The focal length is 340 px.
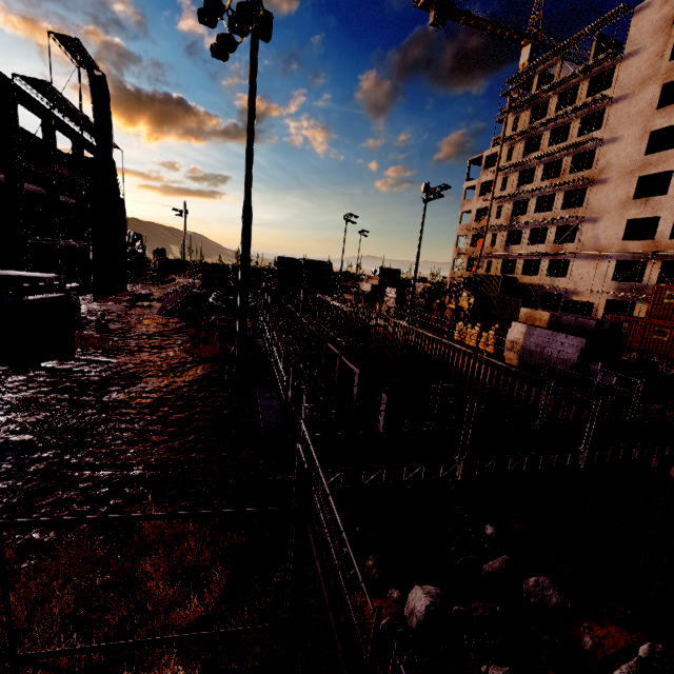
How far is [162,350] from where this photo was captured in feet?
47.9

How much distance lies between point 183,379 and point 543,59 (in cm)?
5758

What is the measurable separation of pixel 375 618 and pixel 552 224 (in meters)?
49.9

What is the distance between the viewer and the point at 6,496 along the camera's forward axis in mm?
5484

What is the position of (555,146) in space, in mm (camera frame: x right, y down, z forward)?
(27153, -23620, 41875)

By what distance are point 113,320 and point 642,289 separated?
44.1m

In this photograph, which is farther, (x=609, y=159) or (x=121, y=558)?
(x=609, y=159)

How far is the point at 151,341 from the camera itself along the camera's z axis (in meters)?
15.4

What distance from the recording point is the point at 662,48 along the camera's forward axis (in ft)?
103

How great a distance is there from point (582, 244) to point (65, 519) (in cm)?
4693

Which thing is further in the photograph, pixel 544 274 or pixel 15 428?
pixel 544 274

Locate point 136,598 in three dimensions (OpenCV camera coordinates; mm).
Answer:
(-2329, 3038, 3912)

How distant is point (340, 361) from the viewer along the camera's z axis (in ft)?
98.6

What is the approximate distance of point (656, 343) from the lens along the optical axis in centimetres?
2444

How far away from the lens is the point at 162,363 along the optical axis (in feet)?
42.2

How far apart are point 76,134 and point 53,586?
30767 millimetres

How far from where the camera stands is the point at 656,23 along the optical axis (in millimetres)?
32031

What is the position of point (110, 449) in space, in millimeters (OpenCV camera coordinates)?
(-4732, 2339, 7027)

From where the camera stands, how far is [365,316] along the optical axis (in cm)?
3625

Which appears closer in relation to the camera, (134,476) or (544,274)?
(134,476)

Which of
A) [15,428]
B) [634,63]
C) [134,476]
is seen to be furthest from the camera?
[634,63]

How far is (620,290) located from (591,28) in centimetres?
2922

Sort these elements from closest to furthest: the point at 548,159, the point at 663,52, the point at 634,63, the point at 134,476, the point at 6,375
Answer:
the point at 134,476, the point at 6,375, the point at 663,52, the point at 634,63, the point at 548,159
